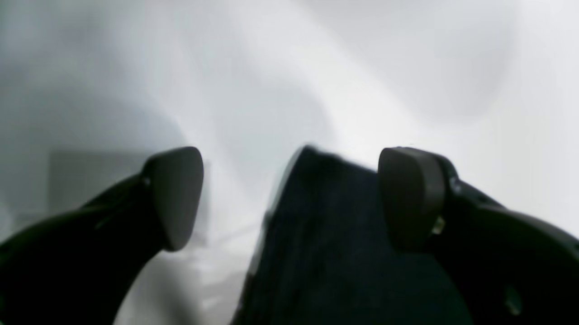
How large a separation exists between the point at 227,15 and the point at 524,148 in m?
0.224

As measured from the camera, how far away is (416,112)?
0.542 feet

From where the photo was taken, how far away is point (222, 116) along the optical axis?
15.4 cm

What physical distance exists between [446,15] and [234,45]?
5.81 inches

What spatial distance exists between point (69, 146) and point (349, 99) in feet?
0.576

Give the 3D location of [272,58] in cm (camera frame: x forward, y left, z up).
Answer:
(15.8, 1.4, 6.9)

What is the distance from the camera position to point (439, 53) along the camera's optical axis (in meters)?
0.168

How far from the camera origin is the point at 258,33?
158mm

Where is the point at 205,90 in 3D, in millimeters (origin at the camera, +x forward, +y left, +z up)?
(154, 56, 47)

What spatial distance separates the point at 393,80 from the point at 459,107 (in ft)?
0.165

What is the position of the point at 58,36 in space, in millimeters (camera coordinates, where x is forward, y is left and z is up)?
(150, 147, 80)

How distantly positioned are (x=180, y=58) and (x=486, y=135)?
0.690ft

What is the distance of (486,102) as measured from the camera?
17.0 cm

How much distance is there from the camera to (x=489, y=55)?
17.2cm

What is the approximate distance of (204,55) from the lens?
0.507 feet

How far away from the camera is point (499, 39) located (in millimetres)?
173

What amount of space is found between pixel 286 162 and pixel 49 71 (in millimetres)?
156

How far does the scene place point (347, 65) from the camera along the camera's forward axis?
0.162m
